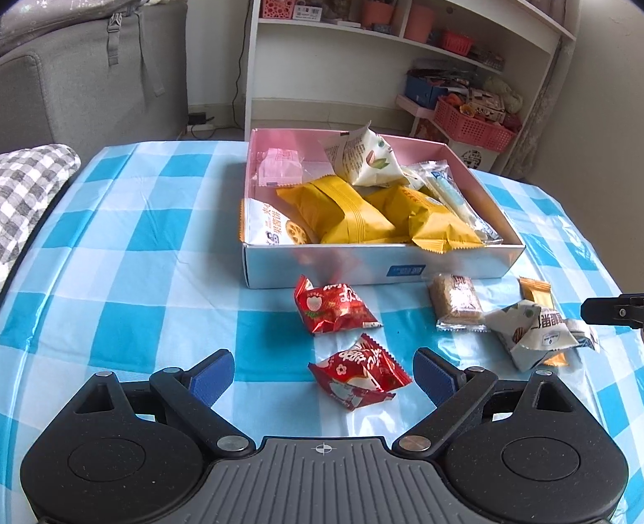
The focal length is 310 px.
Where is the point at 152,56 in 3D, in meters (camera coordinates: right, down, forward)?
(-0.410, -0.506, 0.551)

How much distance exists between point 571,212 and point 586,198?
0.293ft

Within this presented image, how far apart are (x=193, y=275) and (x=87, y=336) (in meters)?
0.102

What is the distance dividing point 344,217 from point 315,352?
4.04 inches

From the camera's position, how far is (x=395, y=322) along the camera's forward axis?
234 millimetres

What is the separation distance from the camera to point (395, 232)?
0.249m

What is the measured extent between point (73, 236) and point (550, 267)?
0.541m

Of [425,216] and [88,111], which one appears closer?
[425,216]

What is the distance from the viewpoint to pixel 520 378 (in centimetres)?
20.6

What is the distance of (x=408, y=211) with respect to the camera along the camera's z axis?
0.251m

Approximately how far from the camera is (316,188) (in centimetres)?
26.7

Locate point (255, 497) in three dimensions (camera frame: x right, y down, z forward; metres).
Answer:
(-0.012, 0.041, 0.043)

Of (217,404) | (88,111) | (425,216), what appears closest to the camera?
(217,404)

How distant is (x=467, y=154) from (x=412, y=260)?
39.93 inches

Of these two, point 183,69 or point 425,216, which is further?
point 183,69

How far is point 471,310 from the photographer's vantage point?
223mm

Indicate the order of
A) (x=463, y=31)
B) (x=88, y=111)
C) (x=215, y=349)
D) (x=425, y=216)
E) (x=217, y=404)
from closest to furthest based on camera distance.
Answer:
(x=217, y=404)
(x=215, y=349)
(x=425, y=216)
(x=88, y=111)
(x=463, y=31)

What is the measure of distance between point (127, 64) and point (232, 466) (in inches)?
27.34

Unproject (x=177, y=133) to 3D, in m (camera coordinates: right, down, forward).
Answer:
(-0.488, -0.438, 0.908)

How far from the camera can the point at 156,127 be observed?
0.691m

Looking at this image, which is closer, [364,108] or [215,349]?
[215,349]

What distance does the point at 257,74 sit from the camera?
1.046 metres

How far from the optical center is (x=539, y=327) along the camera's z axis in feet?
0.625
